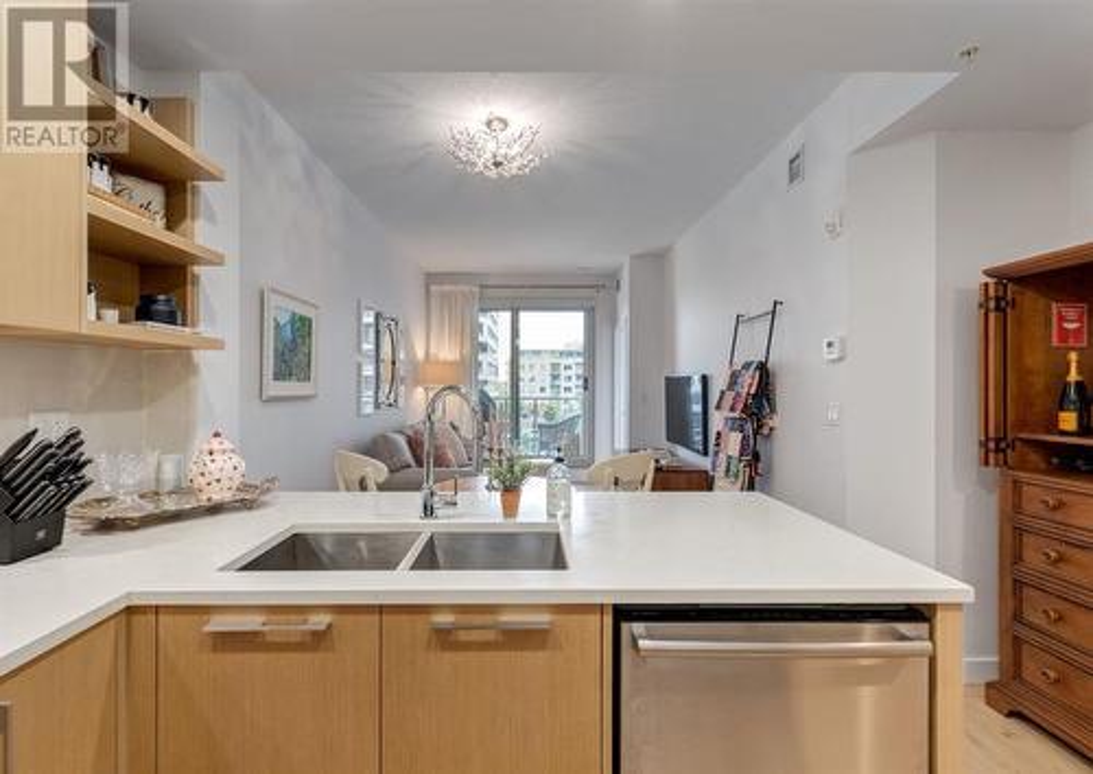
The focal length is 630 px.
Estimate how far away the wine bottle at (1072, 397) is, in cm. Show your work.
Edge pixels: (1075, 350), (1066, 434)
Actual size ≈ 33.0 cm
Apparent size = √((1075 − 1066)² + (434 − 350)²) = 84 px
Distance = focal length × actual size ÷ apparent size = 630 × 33.0 ÷ 84 = 247.5 cm
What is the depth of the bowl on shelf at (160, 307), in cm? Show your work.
Edge pixels: (135, 310), (180, 310)
Actual size ≈ 13.6 cm
Apparent size = 180 − 135 = 45 px
Distance = focal length × actual size ÷ apparent size = 630 × 13.6 ÷ 45 = 190.4 cm
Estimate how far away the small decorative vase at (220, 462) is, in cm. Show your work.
Edge pixels: (216, 430), (216, 502)
Actual size ≈ 21.9 cm
Apparent size = 502 − 430 = 72 px
Distance = focal length × actual size ÷ apparent size = 630 × 21.9 ÷ 72 = 191.6 cm
